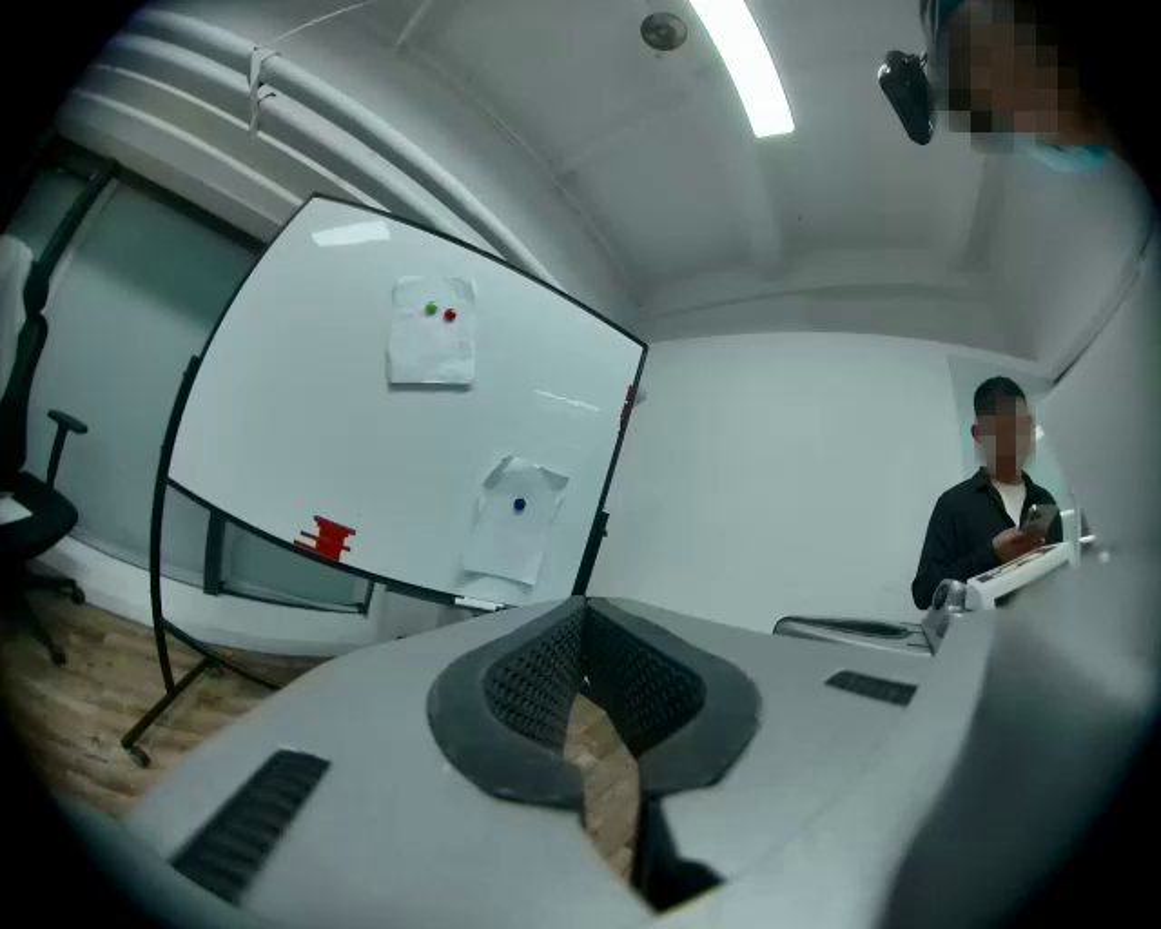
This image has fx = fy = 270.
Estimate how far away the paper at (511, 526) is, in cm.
69.0
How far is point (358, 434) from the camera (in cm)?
51.4
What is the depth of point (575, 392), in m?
0.771
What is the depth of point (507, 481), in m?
0.671
